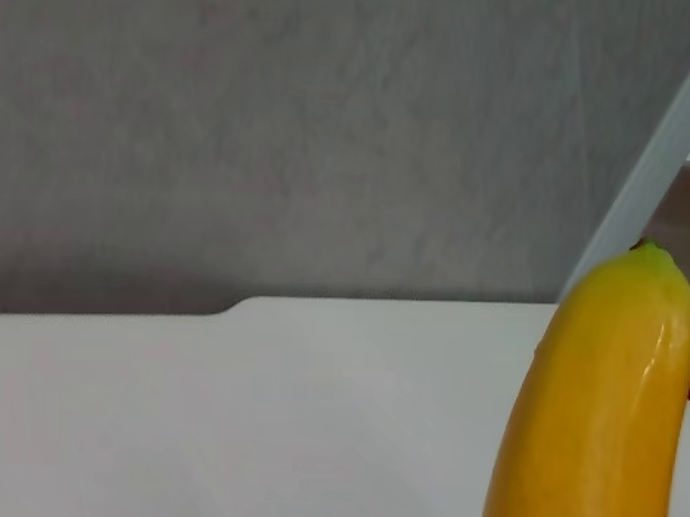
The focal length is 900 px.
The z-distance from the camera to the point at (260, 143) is 502 mm.
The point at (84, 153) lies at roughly 461 mm from the camera.
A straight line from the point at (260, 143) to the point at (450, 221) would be 173 mm long.
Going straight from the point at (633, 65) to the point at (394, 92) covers 182 mm.
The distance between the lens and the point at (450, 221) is 619 mm.
